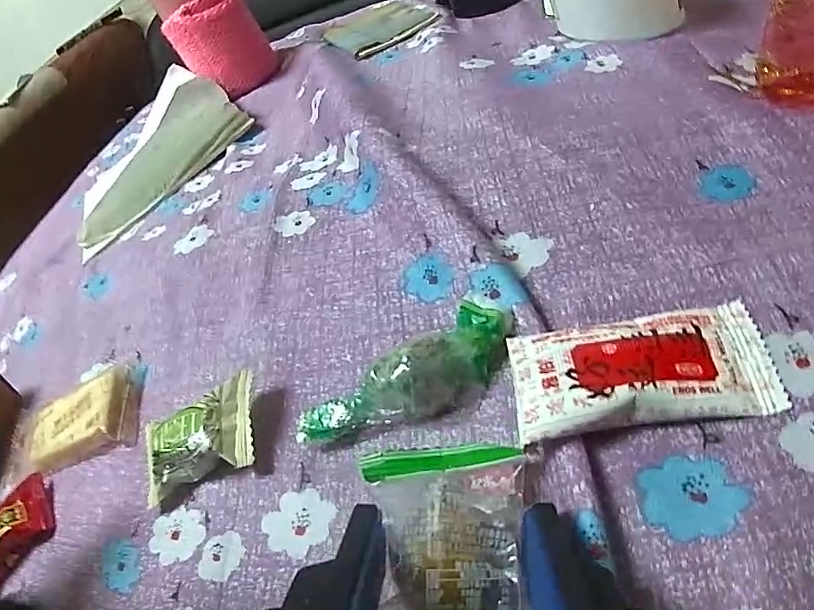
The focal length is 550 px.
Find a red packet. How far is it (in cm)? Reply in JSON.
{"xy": [5, 537], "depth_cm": 17.5}
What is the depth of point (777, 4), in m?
0.233
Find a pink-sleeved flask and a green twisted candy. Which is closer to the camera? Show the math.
Pink-sleeved flask: pixel (210, 16), depth ~ 36.3 cm
Green twisted candy: pixel (406, 381), depth ~ 15.4 cm
Depths: 15.4 < 36.3
Answer: green twisted candy
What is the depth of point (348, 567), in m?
0.095
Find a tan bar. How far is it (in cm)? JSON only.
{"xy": [81, 426], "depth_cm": 20.2}
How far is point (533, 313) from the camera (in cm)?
16.2
